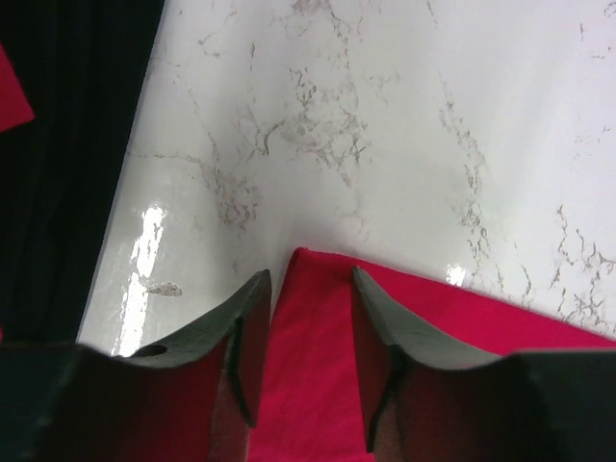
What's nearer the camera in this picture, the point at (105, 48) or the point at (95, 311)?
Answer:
The point at (105, 48)
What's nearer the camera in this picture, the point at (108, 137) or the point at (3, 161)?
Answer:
The point at (3, 161)
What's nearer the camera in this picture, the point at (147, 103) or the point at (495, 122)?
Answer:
The point at (147, 103)
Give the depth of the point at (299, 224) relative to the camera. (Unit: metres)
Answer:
~0.152 m
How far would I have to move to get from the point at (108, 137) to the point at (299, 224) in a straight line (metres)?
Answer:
~0.074 m
